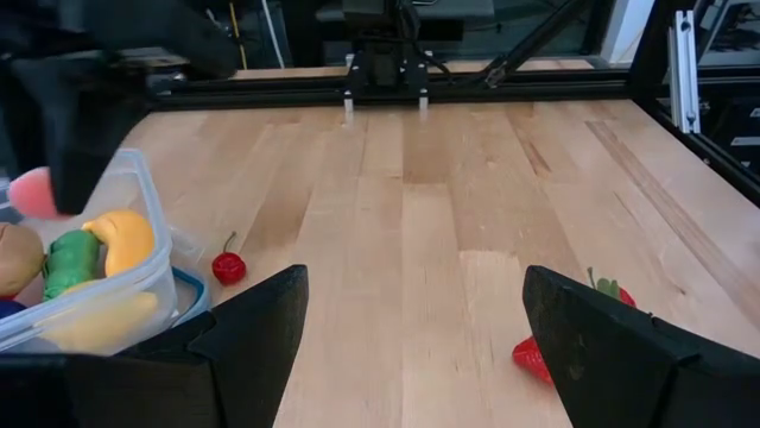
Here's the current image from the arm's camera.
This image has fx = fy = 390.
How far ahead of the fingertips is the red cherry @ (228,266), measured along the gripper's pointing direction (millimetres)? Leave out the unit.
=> 170
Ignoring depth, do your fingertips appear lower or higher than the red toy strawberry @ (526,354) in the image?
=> Higher
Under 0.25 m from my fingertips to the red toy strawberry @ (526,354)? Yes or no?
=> Yes
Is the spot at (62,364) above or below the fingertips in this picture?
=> Below
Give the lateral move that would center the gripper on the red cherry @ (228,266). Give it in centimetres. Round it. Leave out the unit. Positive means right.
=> -13
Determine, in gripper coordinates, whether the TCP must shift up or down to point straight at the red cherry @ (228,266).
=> down
